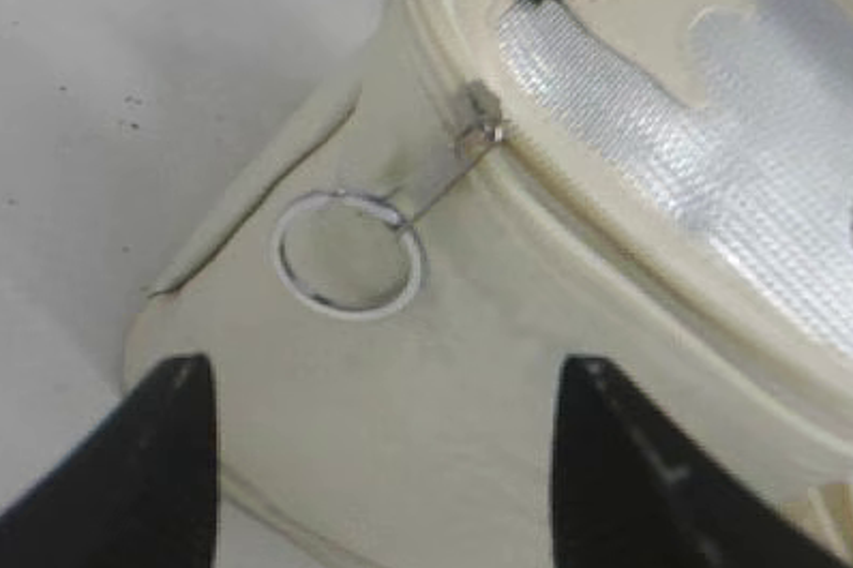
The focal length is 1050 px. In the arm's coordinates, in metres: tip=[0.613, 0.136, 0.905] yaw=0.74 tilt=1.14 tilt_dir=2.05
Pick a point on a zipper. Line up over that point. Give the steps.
Zipper: at (534, 178)
Going straight down, the gripper lands: below the image
Offset right in the image ≈ 0.042 m
Offset up in the image ≈ 0.066 m
Image right, in the arm's axes = (cos(yaw), sin(yaw)) = (cos(0.74), sin(0.74)) = (0.738, 0.674)
Image up, in the arm's axes = (-sin(yaw), cos(yaw)) = (-0.674, 0.738)
Move = offset right × image right + offset up × image up = 0.042 × (0.738, 0.674) + 0.066 × (-0.674, 0.738) = (-0.013, 0.077) m
New position = tip + move = (0.613, 0.136) + (-0.013, 0.077) = (0.600, 0.213) m
Distance to move = √((-0.013)² + 0.077²) = 0.078 m
Lined up before moving (within 0.02 m)? 0.078 ≥ 0.02, so no
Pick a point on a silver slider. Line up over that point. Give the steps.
Silver slider: at (481, 116)
Going straight down, the gripper lands: below the image
Offset right in the image ≈ 0.028 m
Offset up in the image ≈ 0.074 m
Image right, in the arm's axes = (cos(yaw), sin(yaw)) = (cos(0.74), sin(0.74)) = (0.738, 0.674)
Image up, in the arm's axes = (-sin(yaw), cos(yaw)) = (-0.674, 0.738)
Move = offset right × image right + offset up × image up = 0.028 × (0.738, 0.674) + 0.074 × (-0.674, 0.738) = (-0.029, 0.073) m
New position = tip + move = (0.613, 0.136) + (-0.029, 0.073) = (0.584, 0.209) m
Distance to move = √((-0.029)² + 0.073²) = 0.079 m
Lined up before moving (within 0.02 m)? 0.079 ≥ 0.02, so no
